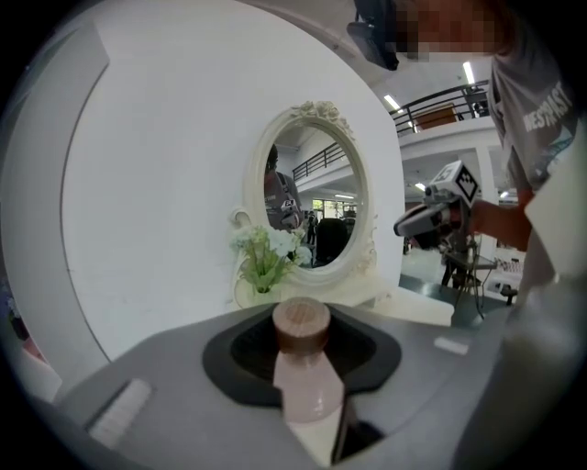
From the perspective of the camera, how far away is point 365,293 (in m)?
0.555

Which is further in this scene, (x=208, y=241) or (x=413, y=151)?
(x=413, y=151)

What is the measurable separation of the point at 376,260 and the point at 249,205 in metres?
0.712

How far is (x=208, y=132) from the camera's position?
304 mm

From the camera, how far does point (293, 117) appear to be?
389 mm

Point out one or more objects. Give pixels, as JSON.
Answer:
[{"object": "small pale pink bottle", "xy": [305, 381]}]

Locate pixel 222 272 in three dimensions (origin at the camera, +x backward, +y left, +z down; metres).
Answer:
(-0.366, 0.208, 0.111)

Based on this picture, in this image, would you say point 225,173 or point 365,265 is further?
point 365,265

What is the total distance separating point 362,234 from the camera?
2.058 ft

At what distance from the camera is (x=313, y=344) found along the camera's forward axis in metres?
0.083

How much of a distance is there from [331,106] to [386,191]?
604 mm

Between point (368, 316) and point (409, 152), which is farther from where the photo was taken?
point (409, 152)

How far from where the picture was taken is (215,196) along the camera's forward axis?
338mm

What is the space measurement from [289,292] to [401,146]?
3709 millimetres

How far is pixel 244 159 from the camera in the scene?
0.353 meters

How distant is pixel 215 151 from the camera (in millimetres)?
322

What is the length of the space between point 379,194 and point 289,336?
0.850 metres

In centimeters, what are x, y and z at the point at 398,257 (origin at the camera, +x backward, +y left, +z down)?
(-97.2, -85.4, 19.5)
